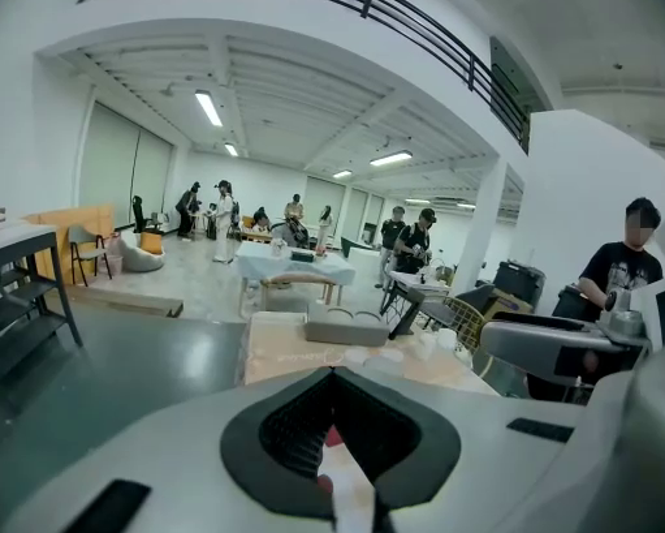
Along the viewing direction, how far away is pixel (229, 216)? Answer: About 3.20 m.
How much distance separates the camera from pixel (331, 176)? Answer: About 5.09 m.
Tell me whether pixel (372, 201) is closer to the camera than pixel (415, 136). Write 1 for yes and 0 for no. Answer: 0
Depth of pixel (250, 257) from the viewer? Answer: About 1.84 m.
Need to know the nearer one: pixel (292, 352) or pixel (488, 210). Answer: Pixel (292, 352).
